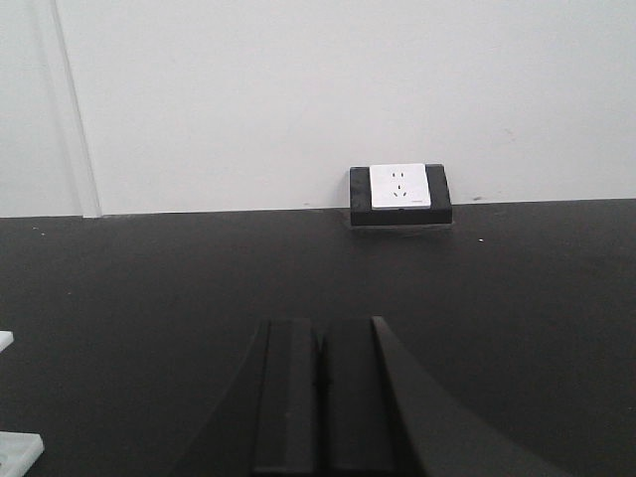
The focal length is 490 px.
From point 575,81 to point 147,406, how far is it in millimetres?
715

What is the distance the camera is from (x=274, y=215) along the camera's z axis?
0.77 m

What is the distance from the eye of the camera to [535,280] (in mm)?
531

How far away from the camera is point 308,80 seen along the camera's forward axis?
74.2 cm

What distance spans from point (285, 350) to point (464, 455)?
41 mm

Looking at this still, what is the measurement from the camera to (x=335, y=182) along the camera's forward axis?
79.8 cm

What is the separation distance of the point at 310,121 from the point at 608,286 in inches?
18.08

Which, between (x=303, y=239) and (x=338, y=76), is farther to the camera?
(x=338, y=76)

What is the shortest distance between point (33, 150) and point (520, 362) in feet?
2.51

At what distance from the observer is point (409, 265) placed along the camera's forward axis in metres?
0.58

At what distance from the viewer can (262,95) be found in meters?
0.75

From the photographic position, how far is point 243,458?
69mm

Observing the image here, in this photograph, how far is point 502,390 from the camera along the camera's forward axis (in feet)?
1.22

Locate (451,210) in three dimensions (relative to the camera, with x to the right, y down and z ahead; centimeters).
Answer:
(19.5, -1.9, 71.2)

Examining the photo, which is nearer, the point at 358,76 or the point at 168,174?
the point at 358,76

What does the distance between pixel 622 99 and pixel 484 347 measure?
1.743 ft

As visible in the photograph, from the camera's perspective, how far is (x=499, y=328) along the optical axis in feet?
1.47

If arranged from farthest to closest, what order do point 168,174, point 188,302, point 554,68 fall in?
point 168,174 → point 554,68 → point 188,302

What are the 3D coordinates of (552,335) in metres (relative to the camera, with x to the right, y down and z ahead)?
(0.206, 0.099, 0.434)

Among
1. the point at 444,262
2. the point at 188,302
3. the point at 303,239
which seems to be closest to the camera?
the point at 188,302

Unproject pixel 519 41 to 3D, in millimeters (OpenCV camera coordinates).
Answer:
(293, -264, 715)

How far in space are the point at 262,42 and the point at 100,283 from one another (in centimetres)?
40.7

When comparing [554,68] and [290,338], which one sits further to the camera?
[554,68]
